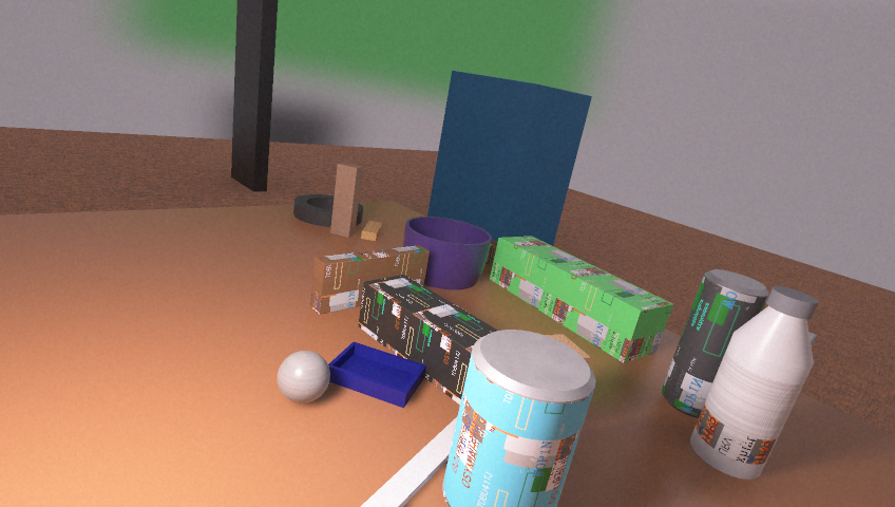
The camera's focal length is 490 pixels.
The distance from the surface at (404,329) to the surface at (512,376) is 21cm.
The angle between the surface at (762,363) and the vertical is 0°.
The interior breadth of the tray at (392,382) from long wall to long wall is 4cm.
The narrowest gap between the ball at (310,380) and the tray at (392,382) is 1cm.
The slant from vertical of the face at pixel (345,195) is 0°.
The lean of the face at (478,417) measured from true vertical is 0°.
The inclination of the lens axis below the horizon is 19°.
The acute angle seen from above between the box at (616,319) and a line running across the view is 54°.
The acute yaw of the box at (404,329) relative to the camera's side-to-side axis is 46°.
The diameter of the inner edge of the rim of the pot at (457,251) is 11cm.
